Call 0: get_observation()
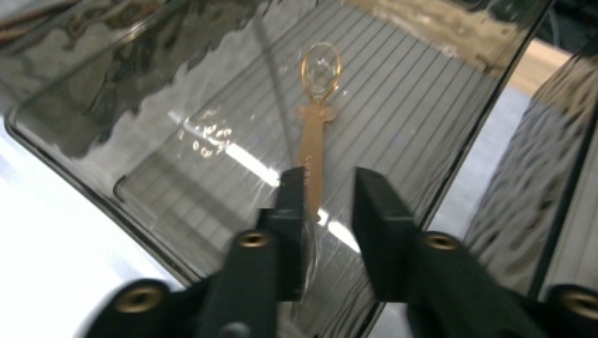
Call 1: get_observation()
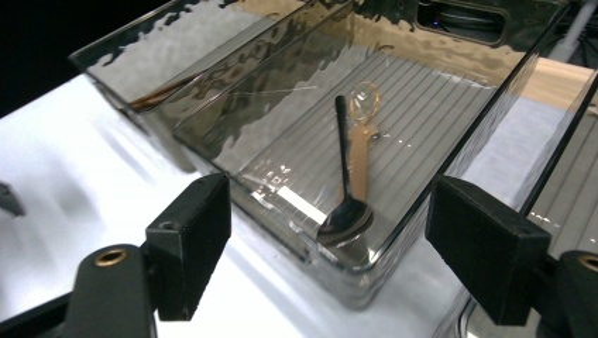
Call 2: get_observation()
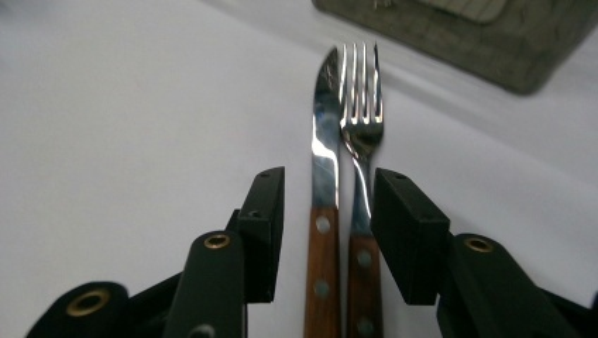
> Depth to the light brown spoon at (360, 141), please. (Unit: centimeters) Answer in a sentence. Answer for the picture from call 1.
The z-distance from the camera to the light brown spoon at (360, 141) is 26.9 centimeters.
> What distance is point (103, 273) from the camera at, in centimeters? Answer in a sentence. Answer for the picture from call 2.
Point (103, 273) has a depth from the camera of 15.5 centimeters.
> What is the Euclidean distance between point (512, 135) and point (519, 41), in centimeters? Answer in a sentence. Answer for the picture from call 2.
The real-world distance between point (512, 135) and point (519, 41) is approximately 4.5 centimeters.
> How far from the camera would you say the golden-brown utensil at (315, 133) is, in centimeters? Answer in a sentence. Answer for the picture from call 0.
Relative to the camera, the golden-brown utensil at (315, 133) sits at a depth of 20.3 centimeters.
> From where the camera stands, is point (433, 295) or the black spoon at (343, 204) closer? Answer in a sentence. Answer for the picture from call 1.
Looking at point (433, 295) and the black spoon at (343, 204), what sits nearer the lens is point (433, 295).
